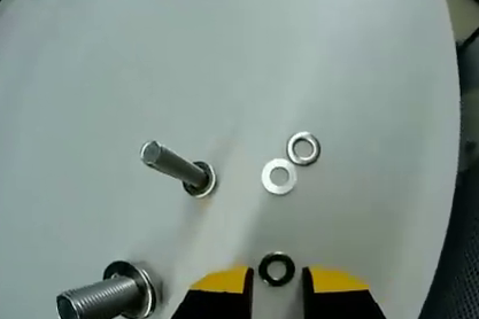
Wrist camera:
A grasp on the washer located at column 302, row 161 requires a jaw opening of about 2.0 cm.
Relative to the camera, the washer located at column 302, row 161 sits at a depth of 13.9 cm.
